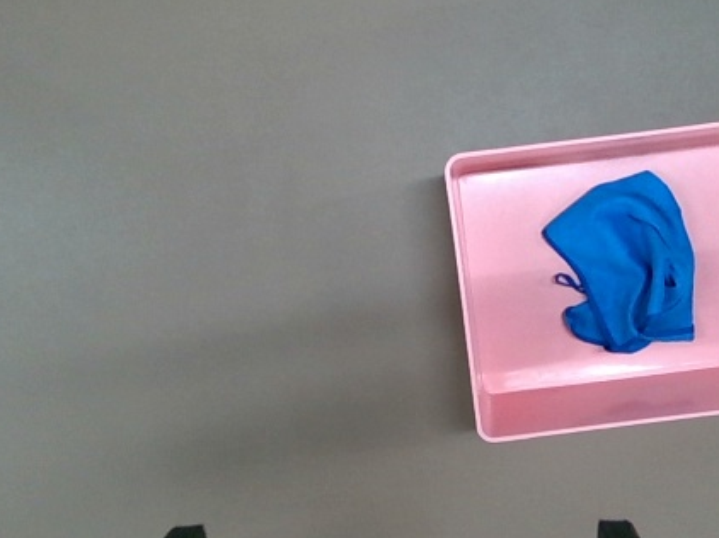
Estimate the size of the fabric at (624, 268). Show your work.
Actual size: about 15.7 cm
Endpoints: (603, 184), (643, 345)
Size in pixels = sqrt((643 - 603)^2 + (345 - 184)^2) = 166 px
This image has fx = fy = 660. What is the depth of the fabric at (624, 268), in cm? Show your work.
Depth = focal length * actual size / size in pixels = 660 * 15.7 / 166 = 62.4 cm
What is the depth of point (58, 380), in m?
0.655
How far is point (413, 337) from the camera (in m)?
0.642
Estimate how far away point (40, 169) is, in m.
0.621
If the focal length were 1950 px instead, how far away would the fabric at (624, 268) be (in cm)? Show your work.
Depth = focal length * actual size / size in pixels = 1950 * 15.7 / 166 = 184.4 cm
